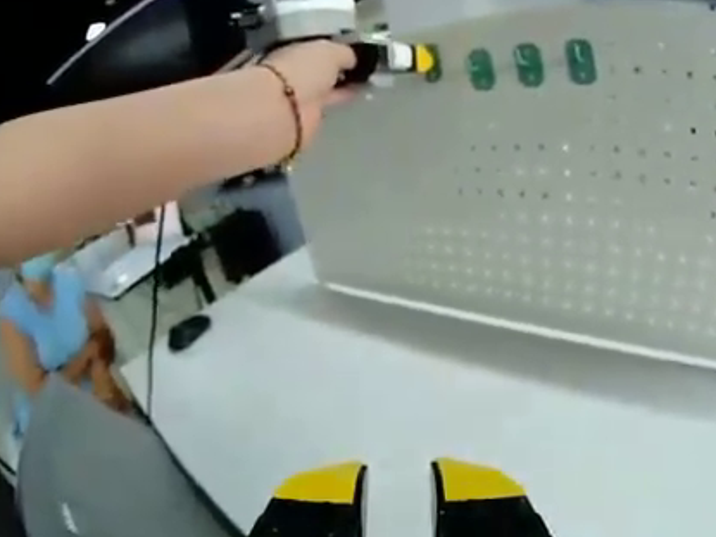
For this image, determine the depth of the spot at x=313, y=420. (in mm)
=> 384 mm or so.
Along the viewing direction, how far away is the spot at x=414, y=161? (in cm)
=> Maybe 42.8 cm.
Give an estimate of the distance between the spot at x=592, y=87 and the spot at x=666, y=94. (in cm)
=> Somewhere around 7.2 cm.
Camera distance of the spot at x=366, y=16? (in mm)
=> Its depth is about 3322 mm.
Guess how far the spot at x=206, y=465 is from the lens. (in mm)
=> Close to 349 mm.
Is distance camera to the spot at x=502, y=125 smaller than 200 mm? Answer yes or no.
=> No.
